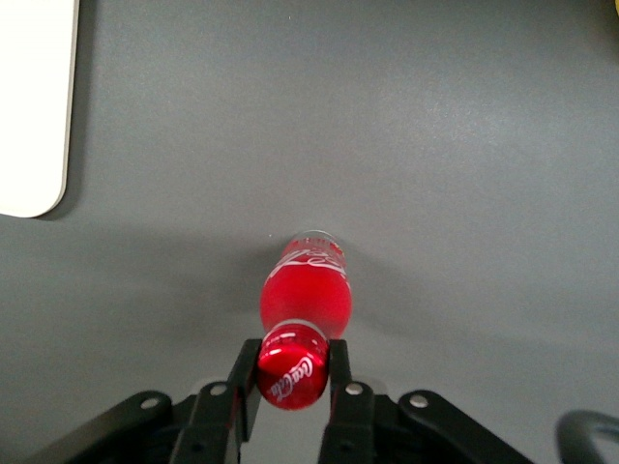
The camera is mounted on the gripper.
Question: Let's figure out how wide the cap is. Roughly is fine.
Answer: 25 mm

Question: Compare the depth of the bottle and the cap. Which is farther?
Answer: the bottle

